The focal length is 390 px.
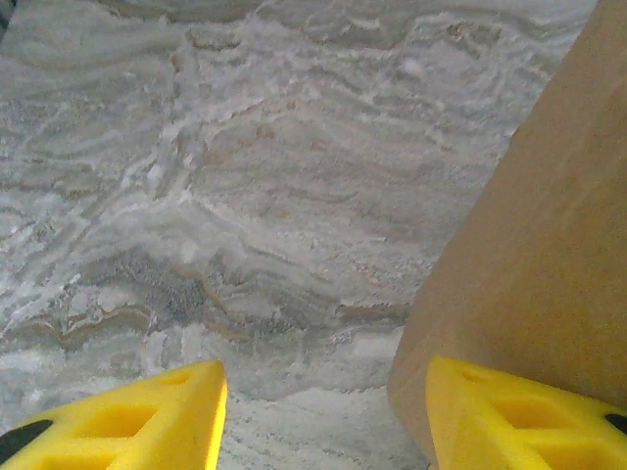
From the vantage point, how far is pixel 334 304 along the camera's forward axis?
23.4cm

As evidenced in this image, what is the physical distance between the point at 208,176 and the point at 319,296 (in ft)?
0.396

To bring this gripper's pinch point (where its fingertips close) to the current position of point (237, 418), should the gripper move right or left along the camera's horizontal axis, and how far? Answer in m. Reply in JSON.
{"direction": "left", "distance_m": 0.045}

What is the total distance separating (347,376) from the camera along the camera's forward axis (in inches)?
8.48

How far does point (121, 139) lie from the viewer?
0.295 m

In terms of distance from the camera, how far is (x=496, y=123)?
296mm

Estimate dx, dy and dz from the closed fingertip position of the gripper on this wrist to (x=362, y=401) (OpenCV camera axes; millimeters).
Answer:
(23, 56, 116)

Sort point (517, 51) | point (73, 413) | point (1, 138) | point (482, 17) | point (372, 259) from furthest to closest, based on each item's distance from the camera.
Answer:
1. point (482, 17)
2. point (517, 51)
3. point (1, 138)
4. point (372, 259)
5. point (73, 413)

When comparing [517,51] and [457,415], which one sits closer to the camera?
[457,415]

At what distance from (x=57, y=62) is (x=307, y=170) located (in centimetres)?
25.3

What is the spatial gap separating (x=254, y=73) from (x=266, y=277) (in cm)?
18.5

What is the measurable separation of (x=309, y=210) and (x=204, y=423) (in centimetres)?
19.5

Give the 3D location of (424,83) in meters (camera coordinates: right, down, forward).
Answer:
(0.088, -0.126, 0.317)

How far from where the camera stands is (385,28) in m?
0.350

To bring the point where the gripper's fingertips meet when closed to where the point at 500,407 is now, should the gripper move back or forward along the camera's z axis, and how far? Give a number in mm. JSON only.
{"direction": "back", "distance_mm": 24}

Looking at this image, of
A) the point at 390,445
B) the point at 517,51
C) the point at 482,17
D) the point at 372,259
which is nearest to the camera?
the point at 390,445

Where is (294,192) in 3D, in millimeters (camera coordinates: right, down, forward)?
(-17, -30, 271)

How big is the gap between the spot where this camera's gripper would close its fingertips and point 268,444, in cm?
13.4

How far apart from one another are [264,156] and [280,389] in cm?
16.3

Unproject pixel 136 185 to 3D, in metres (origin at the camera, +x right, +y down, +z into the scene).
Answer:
(-0.131, -0.036, 0.275)

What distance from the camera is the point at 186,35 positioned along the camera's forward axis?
0.349 metres

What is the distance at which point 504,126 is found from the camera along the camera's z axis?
295 millimetres

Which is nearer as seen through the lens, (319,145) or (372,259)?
(372,259)

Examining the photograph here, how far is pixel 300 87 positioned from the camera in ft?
1.041

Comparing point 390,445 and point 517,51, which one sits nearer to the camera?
point 390,445

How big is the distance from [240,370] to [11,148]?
25.2 centimetres

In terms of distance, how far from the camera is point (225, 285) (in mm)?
240
